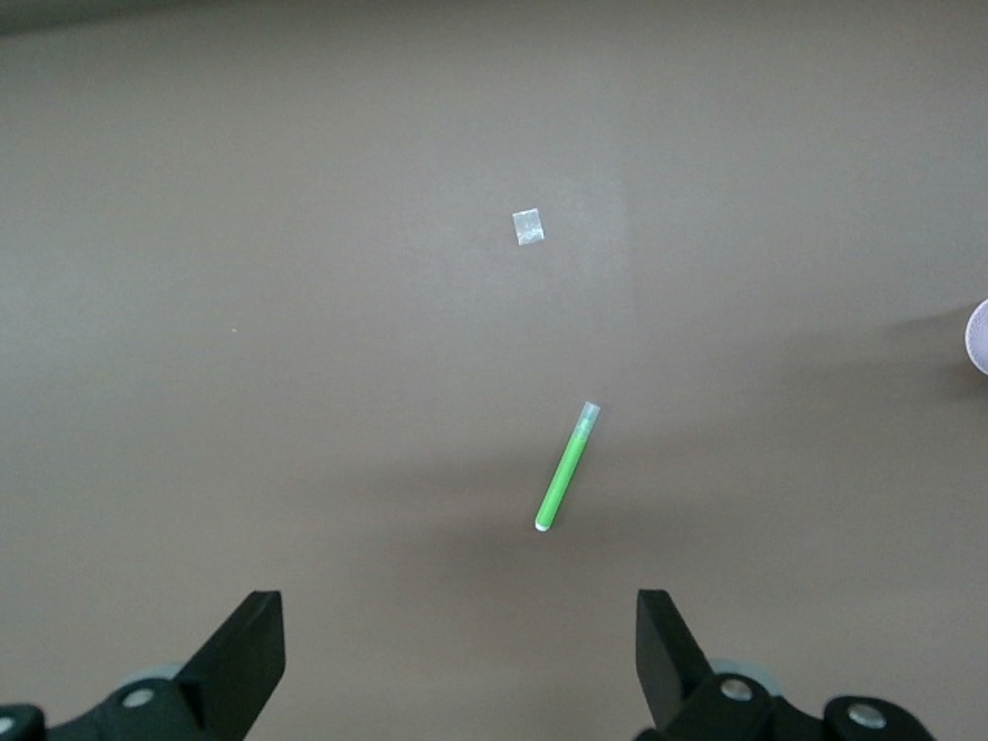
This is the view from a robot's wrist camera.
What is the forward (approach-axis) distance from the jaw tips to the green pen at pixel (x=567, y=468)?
40.3 cm.

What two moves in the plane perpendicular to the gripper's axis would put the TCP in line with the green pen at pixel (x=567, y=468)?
7.5 cm right, 6.0 cm down.

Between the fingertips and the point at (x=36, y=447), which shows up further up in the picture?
The point at (x=36, y=447).

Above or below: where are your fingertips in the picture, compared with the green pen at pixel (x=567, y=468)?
Below.

